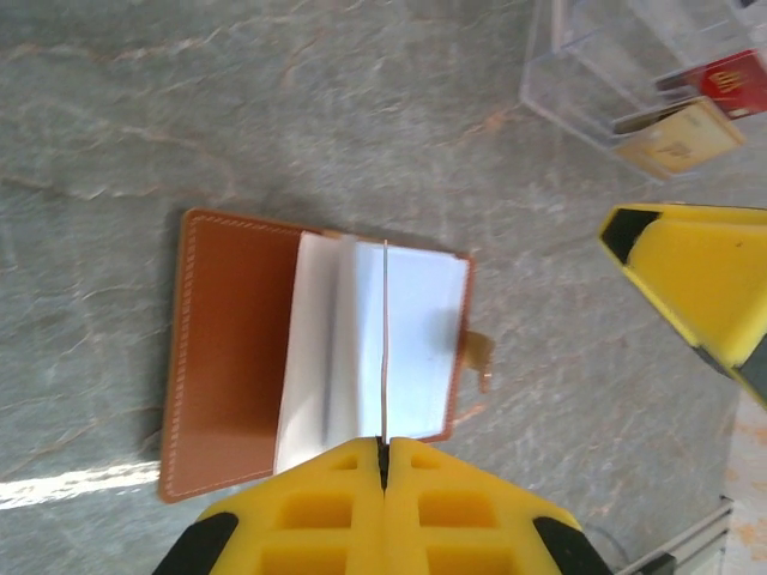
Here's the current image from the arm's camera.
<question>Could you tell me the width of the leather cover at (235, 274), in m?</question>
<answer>0.045 m.</answer>
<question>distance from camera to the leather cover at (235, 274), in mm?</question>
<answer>175 mm.</answer>
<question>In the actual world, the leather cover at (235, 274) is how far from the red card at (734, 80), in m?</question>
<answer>0.332 m.</answer>
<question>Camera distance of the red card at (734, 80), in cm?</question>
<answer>29.9 cm.</answer>
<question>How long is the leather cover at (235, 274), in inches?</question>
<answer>4.3 in.</answer>
